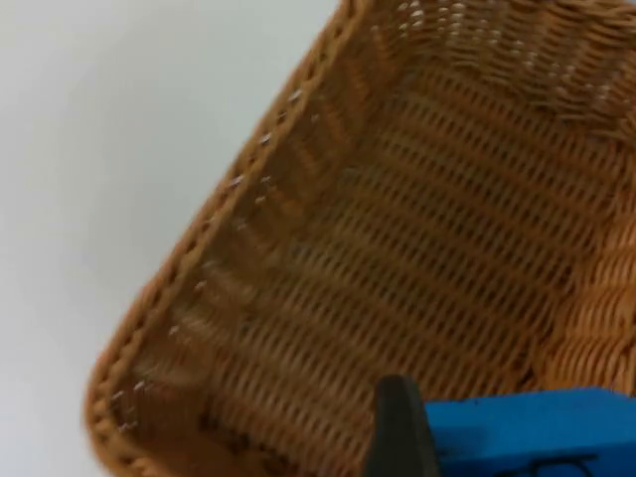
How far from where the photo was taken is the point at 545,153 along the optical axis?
1.058 ft

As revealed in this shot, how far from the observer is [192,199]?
1.086 ft

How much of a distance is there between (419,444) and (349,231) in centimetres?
22.8

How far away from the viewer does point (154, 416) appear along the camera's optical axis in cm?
25.5

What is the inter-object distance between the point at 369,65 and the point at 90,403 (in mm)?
208

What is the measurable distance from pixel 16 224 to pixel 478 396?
255 millimetres

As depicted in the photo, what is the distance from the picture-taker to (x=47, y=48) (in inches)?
14.16

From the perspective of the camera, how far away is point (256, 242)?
11.27 inches

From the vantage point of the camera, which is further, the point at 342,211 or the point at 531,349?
the point at 342,211

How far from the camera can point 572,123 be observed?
0.326 m

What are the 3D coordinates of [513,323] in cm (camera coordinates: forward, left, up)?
(29.7, -9.6, -3.3)

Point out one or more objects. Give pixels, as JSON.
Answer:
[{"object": "blue cube", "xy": [527, 432]}]

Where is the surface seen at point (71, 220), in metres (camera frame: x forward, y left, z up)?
(0.328, 0.132, 0.019)

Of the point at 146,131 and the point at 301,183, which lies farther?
the point at 146,131

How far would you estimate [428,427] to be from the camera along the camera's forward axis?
90mm

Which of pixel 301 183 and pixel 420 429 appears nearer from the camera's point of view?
pixel 420 429

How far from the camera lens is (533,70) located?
12.71 inches

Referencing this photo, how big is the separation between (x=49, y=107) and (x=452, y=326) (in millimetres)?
254
